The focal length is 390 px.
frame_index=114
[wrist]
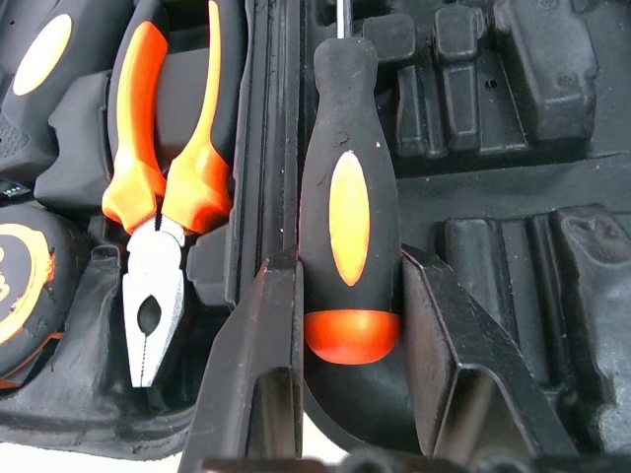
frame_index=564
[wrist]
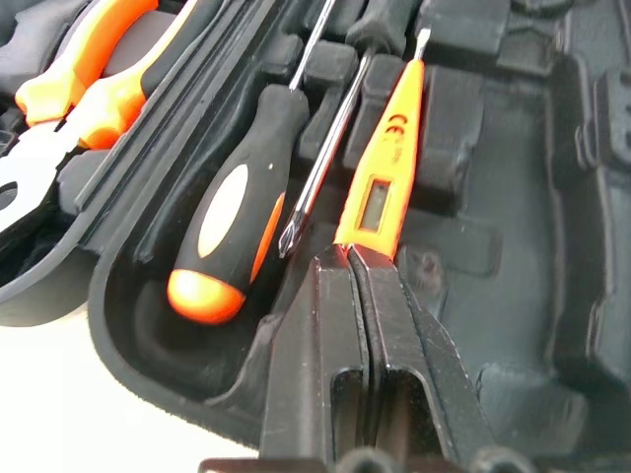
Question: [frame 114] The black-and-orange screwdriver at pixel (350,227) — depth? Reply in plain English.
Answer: The distance from the camera to the black-and-orange screwdriver at pixel (350,227) is 0.082 m.

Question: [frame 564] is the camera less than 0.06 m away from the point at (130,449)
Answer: No

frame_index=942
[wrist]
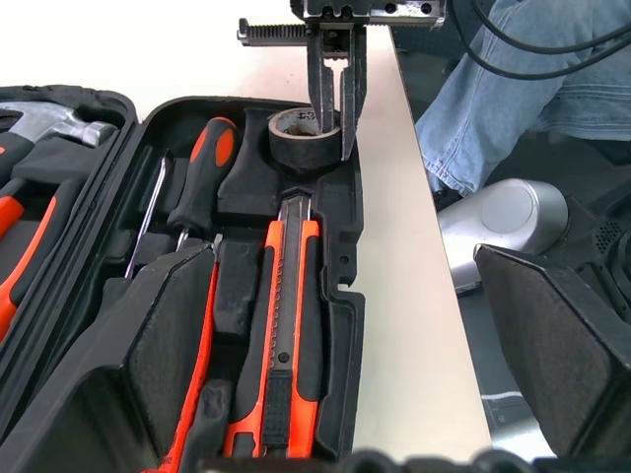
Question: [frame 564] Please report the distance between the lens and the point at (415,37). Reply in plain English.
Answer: In camera coordinates, the point at (415,37) has a depth of 0.158 m.

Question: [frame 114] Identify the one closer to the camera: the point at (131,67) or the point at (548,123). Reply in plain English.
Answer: Between the point at (131,67) and the point at (548,123), the lens is nearest to the point at (548,123).

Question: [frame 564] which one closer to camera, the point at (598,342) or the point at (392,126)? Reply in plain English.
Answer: When the point at (598,342) and the point at (392,126) are compared by distance to the camera, the closer is the point at (598,342).

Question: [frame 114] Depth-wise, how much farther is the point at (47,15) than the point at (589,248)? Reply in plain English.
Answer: Relative to the point at (589,248), the point at (47,15) is further back by 0.072 m.

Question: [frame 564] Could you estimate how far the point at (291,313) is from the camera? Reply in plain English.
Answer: The estimated depth of the point at (291,313) from the camera is 0.095 m.

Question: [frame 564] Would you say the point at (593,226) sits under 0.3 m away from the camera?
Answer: Yes

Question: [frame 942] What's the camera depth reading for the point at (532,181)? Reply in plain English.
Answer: The point at (532,181) is at a depth of 0.397 m.

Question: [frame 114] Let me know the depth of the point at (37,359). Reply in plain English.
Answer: The point at (37,359) lies at roughly 0.120 m from the camera.

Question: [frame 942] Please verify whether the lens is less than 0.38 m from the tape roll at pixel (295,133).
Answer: Yes

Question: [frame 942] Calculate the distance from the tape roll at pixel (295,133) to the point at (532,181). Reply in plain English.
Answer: Measured point to point, the tape roll at pixel (295,133) and the point at (532,181) are 0.276 m apart.

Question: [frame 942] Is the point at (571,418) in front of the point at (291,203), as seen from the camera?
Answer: Yes

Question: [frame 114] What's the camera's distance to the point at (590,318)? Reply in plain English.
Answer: The camera is separated from the point at (590,318) by 0.091 m.

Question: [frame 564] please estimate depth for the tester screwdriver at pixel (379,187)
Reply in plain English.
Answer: The tester screwdriver at pixel (379,187) appears at a camera distance of 0.114 m.

